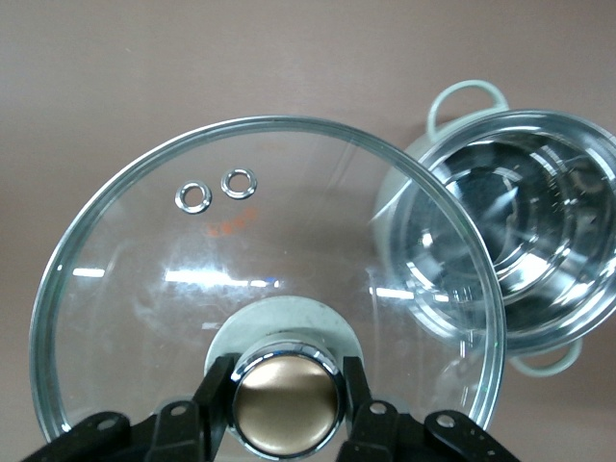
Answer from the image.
**The spot at (210, 369) or the spot at (393, 299), which one's closer?**
The spot at (210, 369) is the nearer one.

**farther from camera: the spot at (80, 180) than the spot at (155, 224)? Yes or no?**
yes

**Between the spot at (136, 409) and the spot at (526, 345), which is further from where the shot was taken?**
The spot at (526, 345) is further.

**please estimate depth for the spot at (128, 395)
(in centimetres)**
Roughly 18.0 centimetres.

